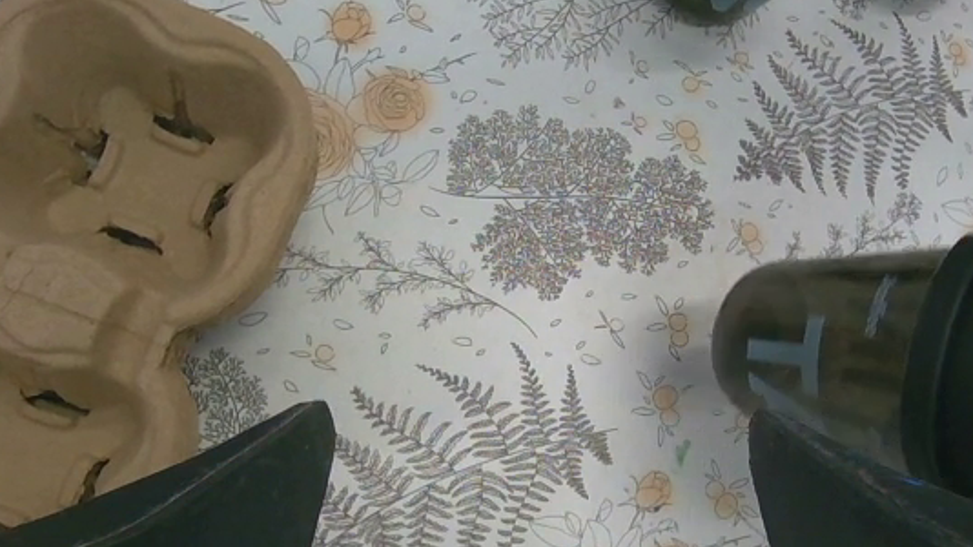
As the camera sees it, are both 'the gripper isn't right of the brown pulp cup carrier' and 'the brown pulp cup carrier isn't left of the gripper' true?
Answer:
No.
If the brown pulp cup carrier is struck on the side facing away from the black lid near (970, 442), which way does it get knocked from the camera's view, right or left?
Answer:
Right.
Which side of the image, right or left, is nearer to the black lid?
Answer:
Right.
